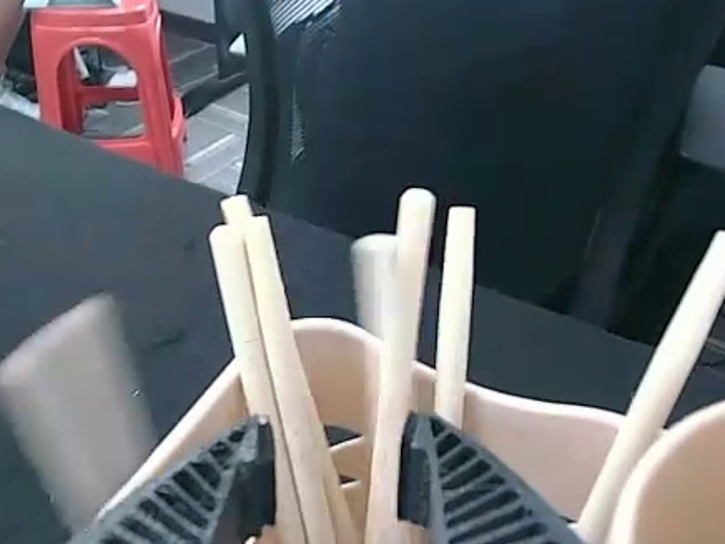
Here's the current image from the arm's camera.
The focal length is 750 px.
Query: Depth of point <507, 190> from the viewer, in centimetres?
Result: 62.0cm
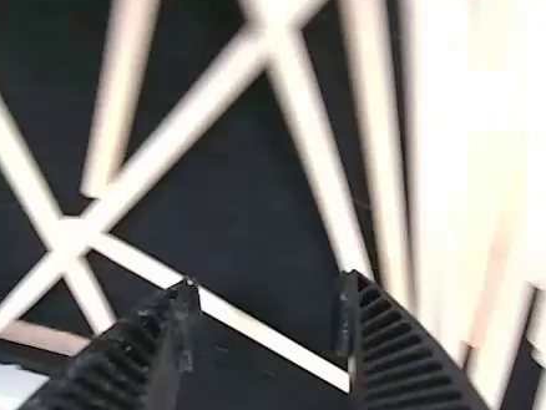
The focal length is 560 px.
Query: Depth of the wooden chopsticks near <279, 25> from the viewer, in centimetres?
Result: 14.4cm
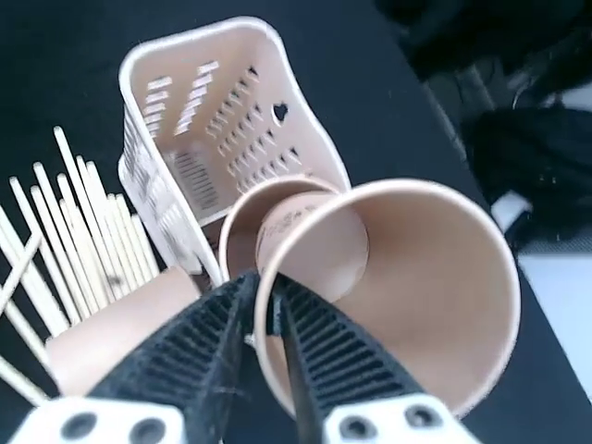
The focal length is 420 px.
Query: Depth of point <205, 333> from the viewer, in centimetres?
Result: 10.0cm
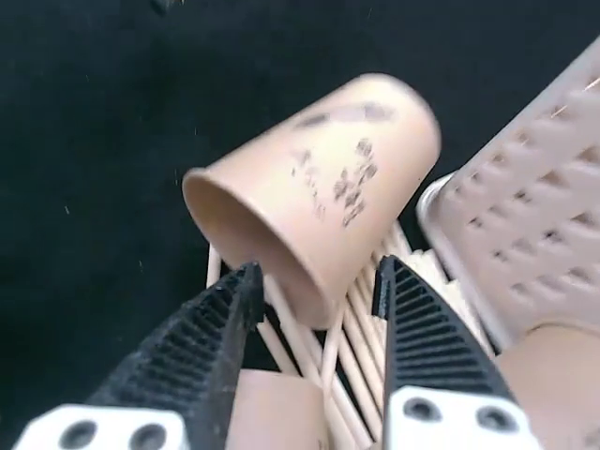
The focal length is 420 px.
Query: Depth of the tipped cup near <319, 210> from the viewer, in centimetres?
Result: 13.2cm
